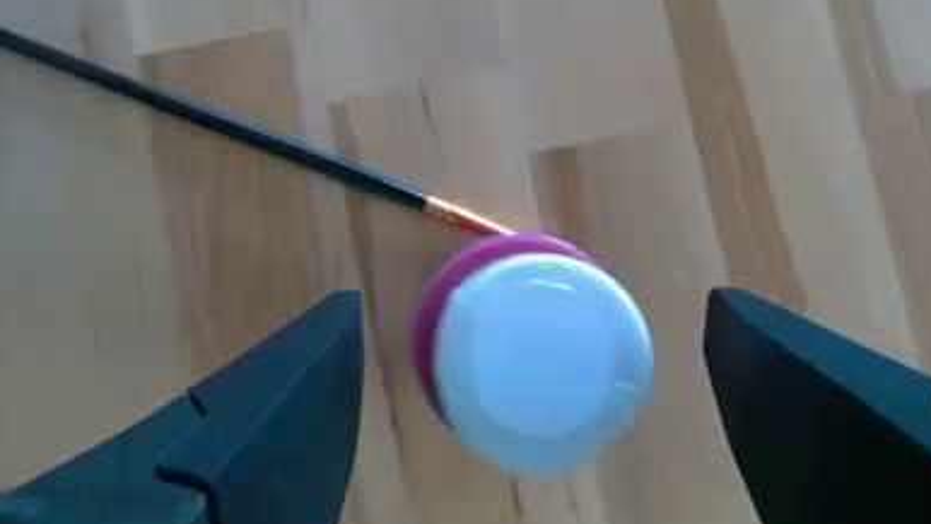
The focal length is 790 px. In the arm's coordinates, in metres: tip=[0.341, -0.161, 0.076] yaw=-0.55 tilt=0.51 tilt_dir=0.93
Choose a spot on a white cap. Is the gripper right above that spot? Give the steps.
White cap: pixel (531, 351)
Going straight down, the gripper lands at: (552, 317)
Error right in the picture: about -0.005 m
Error up in the picture: about -0.004 m
Picture right, in the arm's axes = (cos(yaw), sin(yaw)) = (cos(-0.55), sin(-0.55)) = (0.853, -0.523)
Picture up, in the arm's axes = (-sin(yaw), cos(yaw)) = (0.523, 0.853)
Move = error right * picture right + error up * picture up = -0.005 * (0.853, -0.523) + (-0.004) * (0.523, 0.853) = (-0.006, -0.001) m
Target = tip + move = (0.341, -0.161) + (-0.006, -0.001) = (0.335, -0.162) m
Distance to move = sqrt((-0.006)^2 + (-0.001)^2) = 0.006 m
Lined up (within 0.02 m)? 0.006 < 0.02, so yes
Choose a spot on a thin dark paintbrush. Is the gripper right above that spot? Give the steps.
Thin dark paintbrush: pixel (172, 107)
Going straight down, the gripper lands at: (552, 317)
Error right in the picture: about -0.082 m
Error up in the picture: about 0.048 m
Picture right, in the arm's axes = (cos(yaw), sin(yaw)) = (cos(-0.55), sin(-0.55)) = (0.853, -0.523)
Picture up, in the arm's axes = (-sin(yaw), cos(yaw)) = (0.523, 0.853)
Move = error right * picture right + error up * picture up = -0.082 * (0.853, -0.523) + 0.048 * (0.523, 0.853) = (-0.045, 0.084) m
Target = tip + move = (0.341, -0.161) + (-0.045, 0.084) = (0.296, -0.077) m
Distance to move = sqrt((-0.045)^2 + 0.084^2) = 0.095 m
Lined up (within 0.02 m)? 0.095 >= 0.02, so no
